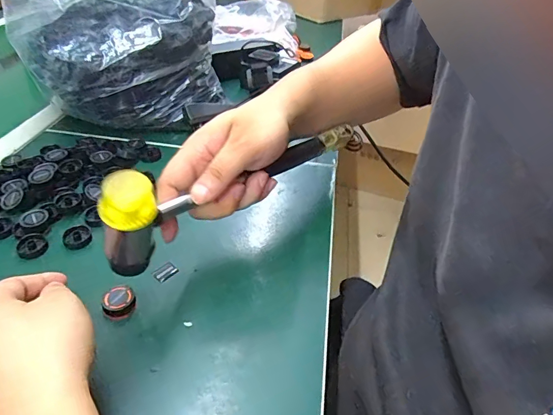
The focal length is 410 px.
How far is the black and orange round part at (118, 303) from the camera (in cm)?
32.0
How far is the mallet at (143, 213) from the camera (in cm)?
32.9
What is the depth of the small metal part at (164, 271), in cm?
35.7
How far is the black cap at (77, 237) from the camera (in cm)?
38.1
